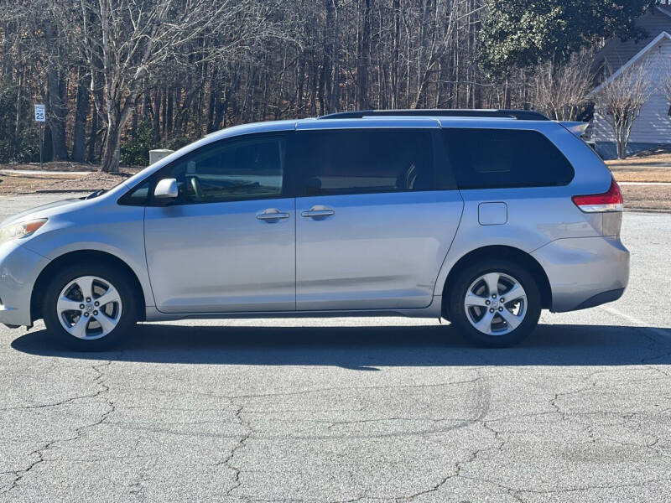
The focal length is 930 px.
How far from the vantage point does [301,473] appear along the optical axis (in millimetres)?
4703

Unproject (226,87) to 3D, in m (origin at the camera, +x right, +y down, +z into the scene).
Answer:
(-6.51, -9.76, 55.16)

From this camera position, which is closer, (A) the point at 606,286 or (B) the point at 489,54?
(A) the point at 606,286

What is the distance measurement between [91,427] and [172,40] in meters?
30.1

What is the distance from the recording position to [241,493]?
4.42m

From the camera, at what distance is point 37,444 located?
5.18 meters

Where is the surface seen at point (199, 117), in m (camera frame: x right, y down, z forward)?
(-8.33, -8.17, 56.62)

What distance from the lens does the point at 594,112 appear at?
1975 inches

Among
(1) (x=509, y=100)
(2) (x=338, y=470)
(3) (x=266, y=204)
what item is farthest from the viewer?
(1) (x=509, y=100)

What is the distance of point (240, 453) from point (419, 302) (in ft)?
9.74

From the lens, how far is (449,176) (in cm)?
774

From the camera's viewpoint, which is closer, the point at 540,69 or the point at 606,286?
the point at 606,286

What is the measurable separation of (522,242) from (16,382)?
4086 mm

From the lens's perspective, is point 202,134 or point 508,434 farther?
point 202,134

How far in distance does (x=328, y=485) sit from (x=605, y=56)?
5083cm

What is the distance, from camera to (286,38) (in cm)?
3175

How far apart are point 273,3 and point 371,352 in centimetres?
4144

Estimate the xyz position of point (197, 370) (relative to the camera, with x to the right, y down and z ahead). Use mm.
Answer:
(-1046, 900, 7027)

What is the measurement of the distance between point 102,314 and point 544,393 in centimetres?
358

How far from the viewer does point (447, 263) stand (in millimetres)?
7633

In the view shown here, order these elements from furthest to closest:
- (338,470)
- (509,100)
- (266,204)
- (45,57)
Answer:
1. (509,100)
2. (45,57)
3. (266,204)
4. (338,470)

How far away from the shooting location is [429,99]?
61375mm

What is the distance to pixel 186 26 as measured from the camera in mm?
32312
